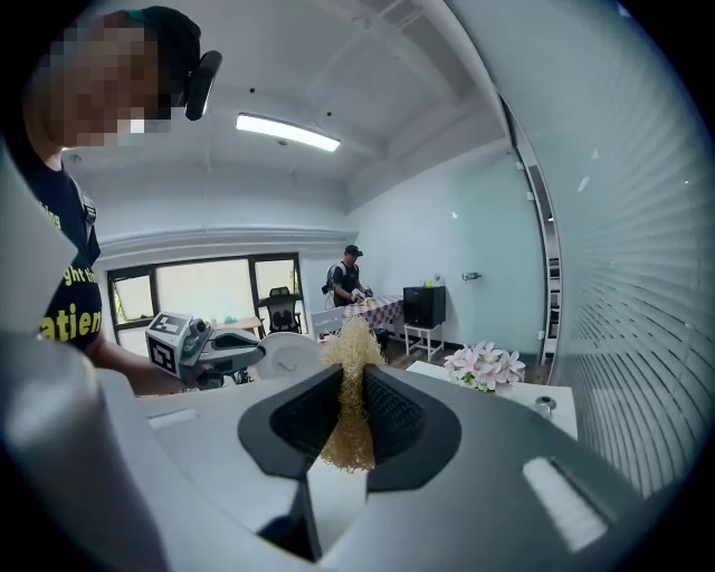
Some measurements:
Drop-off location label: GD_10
**closest to cam between the cap @ (353, 250) and the point at (470, 223)? Reply in plain English.**
Measured from the camera, the closer of the cap @ (353, 250) and the point at (470, 223) is the point at (470, 223).

**the point at (292, 407) further from lens than the point at (336, 221)**
nope

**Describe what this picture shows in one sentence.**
A gripper's dark jaws pinch a tan, fibrous scrubber in a white-walled room, with a person in a dark printed shirt on the left and another person working at a checkered table in the background.

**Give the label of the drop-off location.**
GD_10

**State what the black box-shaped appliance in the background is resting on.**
A small white stand

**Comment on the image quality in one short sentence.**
The fisheye view is strongly curved with dark corners, and one person's face is pixelated.

